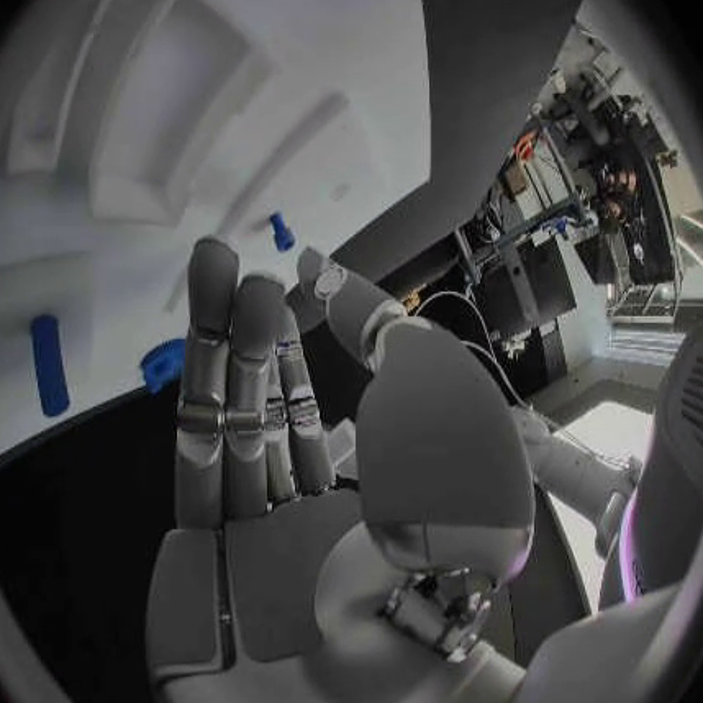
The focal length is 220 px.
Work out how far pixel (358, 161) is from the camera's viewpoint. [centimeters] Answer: 13.1 cm
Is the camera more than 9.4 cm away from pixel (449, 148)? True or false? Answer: true
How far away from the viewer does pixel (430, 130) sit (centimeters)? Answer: 13.1 cm
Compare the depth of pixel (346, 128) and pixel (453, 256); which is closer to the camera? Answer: pixel (346, 128)
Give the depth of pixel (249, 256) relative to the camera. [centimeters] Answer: 15.7 cm
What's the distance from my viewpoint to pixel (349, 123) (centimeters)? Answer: 9.7 cm
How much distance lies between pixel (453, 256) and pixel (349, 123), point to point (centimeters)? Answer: 131.9 cm
